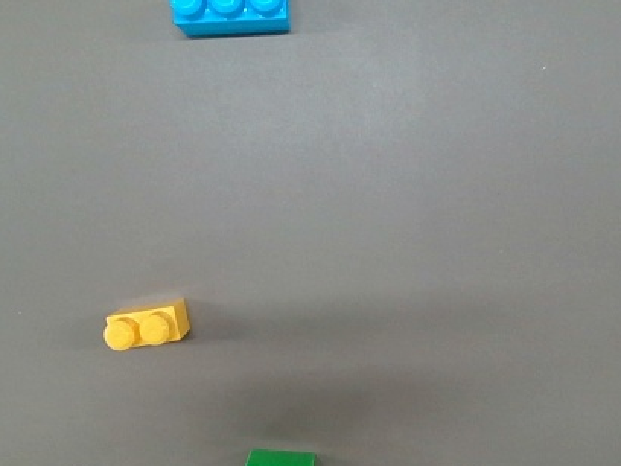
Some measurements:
The spot at (280,31) appears at a camera distance of 52.6 cm.
The spot at (87,229) lies at roughly 55.1 cm from the camera.
From where the picture was taken, the spot at (305,127) is about 53.7 cm away.
The estimated distance from the spot at (349,203) to the spot at (305,127) is 7.9 cm.
Along the camera's viewing axis, the spot at (201,328) is 55.4 cm out.
The straight-line distance between the spot at (201,328) and the spot at (288,183) is 15.8 cm.
The spot at (349,203) appears at a camera distance of 54.0 cm.
The spot at (288,183) has a depth from the camera of 54.1 cm.
